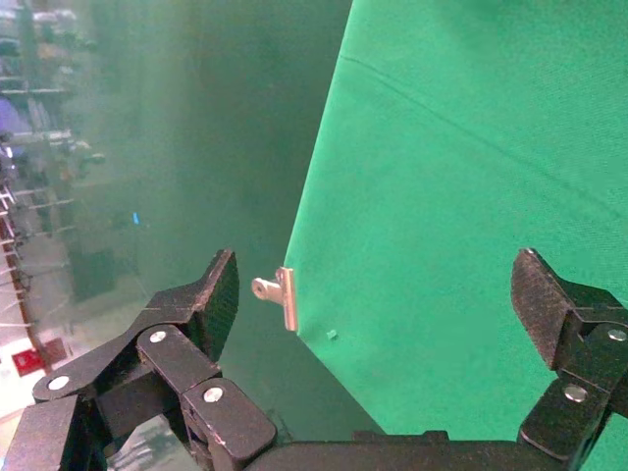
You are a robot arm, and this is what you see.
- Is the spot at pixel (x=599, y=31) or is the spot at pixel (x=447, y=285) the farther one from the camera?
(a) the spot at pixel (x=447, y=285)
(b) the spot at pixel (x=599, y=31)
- a
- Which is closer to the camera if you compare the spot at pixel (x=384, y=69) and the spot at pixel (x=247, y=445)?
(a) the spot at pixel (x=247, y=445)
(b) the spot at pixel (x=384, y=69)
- a
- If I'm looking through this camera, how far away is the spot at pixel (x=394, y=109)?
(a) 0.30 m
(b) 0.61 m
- a
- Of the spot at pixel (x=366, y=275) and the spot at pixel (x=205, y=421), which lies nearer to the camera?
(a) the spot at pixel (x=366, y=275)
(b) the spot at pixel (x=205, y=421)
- b
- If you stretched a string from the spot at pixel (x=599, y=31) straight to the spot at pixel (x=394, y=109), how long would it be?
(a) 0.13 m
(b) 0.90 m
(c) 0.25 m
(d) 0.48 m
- a
